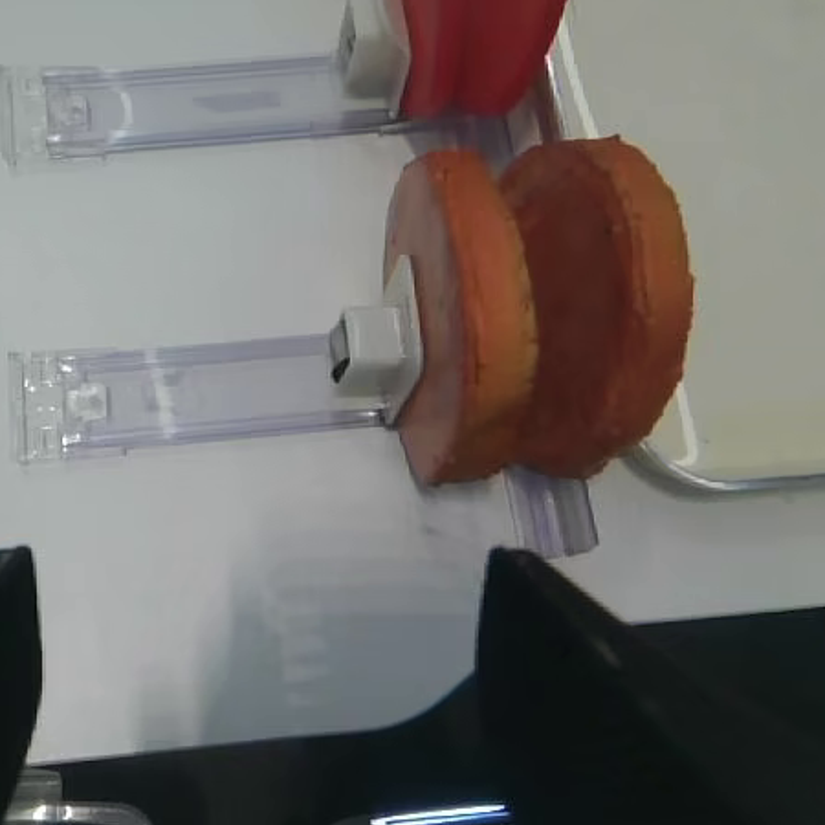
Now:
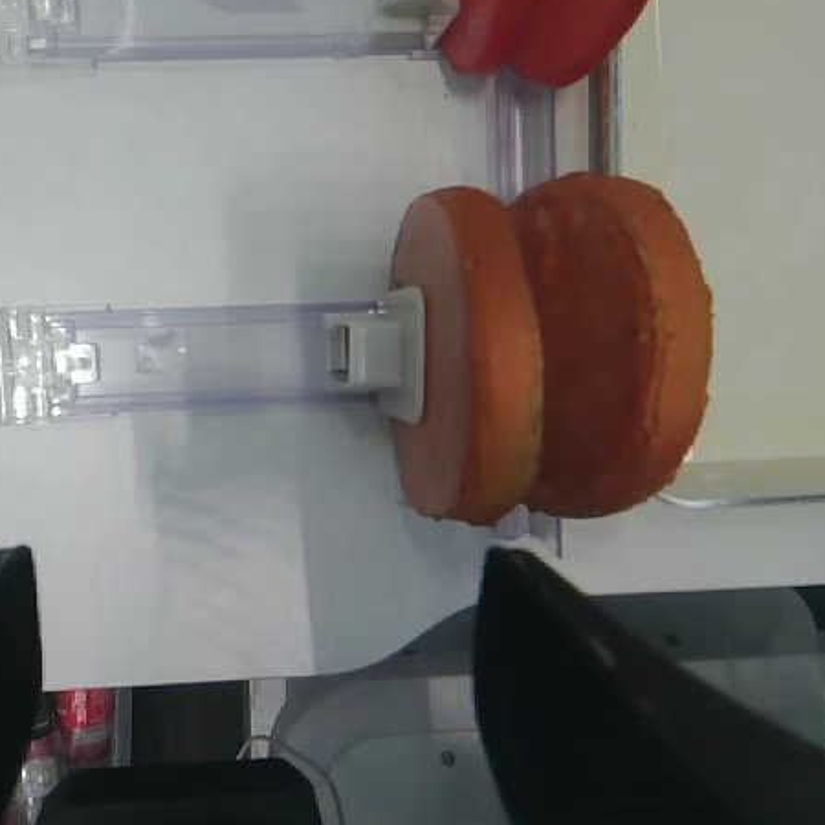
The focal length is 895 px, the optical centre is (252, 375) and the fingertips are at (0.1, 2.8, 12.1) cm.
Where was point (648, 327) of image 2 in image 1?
[619, 217]
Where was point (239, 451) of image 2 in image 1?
[250, 482]
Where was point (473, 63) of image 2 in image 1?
[427, 96]
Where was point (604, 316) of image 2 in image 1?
[579, 235]
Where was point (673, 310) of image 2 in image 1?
[638, 197]
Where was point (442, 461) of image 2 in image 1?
[441, 407]
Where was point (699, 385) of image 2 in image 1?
[680, 265]
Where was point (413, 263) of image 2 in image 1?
[399, 239]
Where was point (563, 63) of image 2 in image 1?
[506, 78]
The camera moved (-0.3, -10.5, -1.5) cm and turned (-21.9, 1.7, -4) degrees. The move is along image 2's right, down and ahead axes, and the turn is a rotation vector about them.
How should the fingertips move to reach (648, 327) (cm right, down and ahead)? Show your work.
Match in image 1: (619, 217)
Lens distortion: small
Corrected for the turn = (619, 217) rotated by (21.9, -1.7, 4) degrees = (665, -146)
Disparity in y = -146 − 327 = -473 px
Pixels from centre = -146 − 375 = -521 px
Depth = (focal length × move down − pixels from centre × move ahead) / disparity = (895 × (-10.5) − (-521) × (-1.5)) / (-473) = (-9397.5 − 781.5) / (-473) = -10179 / (-473) = 21.5 cm
Right of the camera = (x − centre x) × depth / focal length = (648 − 252) × 21.5 / 895 = 9.5 cm
Down from the camera = (y − centre y) × depth / focal length = (327 − 375) × 21.5 / 895 = -1.2 cm
From the fingertips = (right, down, depth) − fingertips = (9.5, -1.2, 21.5) − (0.1, 2.8, 12.1) = (9.4, -4.0, 9.4) cm
Would closing now pinch that exact spot? no
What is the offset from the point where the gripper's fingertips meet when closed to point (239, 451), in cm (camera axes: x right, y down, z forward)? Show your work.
Match in image 1: (250, 482)
Lens distortion: small
Corrected for the turn = (250, 482) rotated by (21.9, -1.7, 4) degrees = (227, 133)
Disparity in y = 133 − 451 = -318 px
Pixels from centre = 133 − 375 = -242 px
Depth = (focal length × move down − pixels from centre × move ahead) / disparity = (895 × (-10.5) − (-242) × (-1.5)) / (-318) = (-9397.5 − 363) / (-318) = -9760.5 / (-318) = 30.7 cm
Right of the camera = (x − centre x) × depth / focal length = (239 − 252) × 30.7 / 895 = -0.4 cm
Down from the camera = (y − centre y) × depth / focal length = (451 − 375) × 30.7 / 895 = 2.6 cm
From the fingertips = (right, down, depth) − fingertips = (-0.4, 2.6, 30.7) − (0.1, 2.8, 12.1) = (-0.5, -0.2, 18.6) cm
Would closing now pinch that exact spot? no
